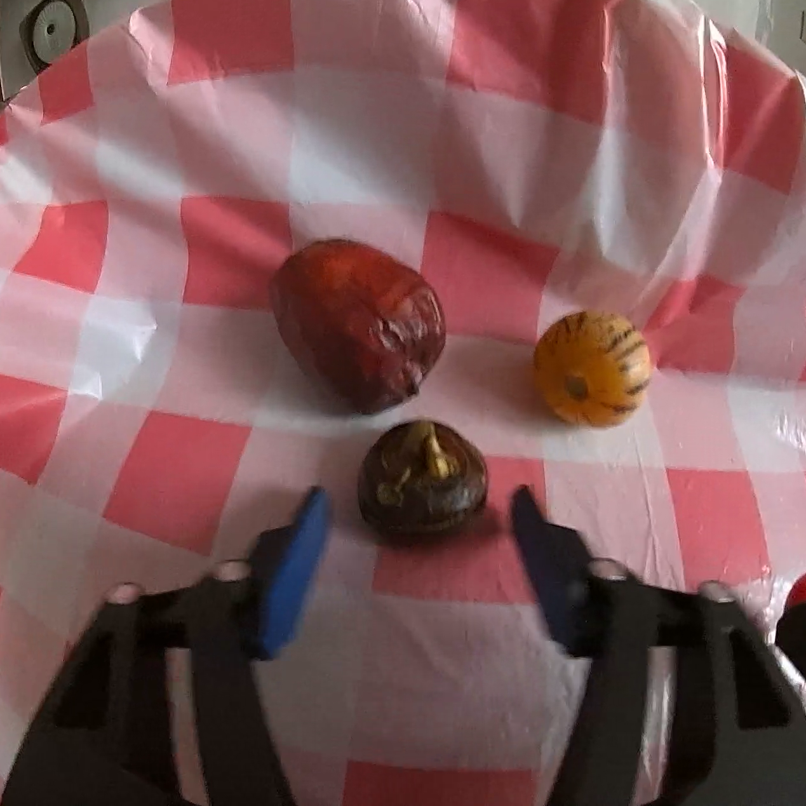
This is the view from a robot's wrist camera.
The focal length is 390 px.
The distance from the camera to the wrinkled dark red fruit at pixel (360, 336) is twelve centimetres.
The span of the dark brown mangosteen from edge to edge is four centimetres.
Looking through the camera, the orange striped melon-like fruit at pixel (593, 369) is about thirteen centimetres away.
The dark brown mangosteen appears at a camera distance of eleven centimetres.
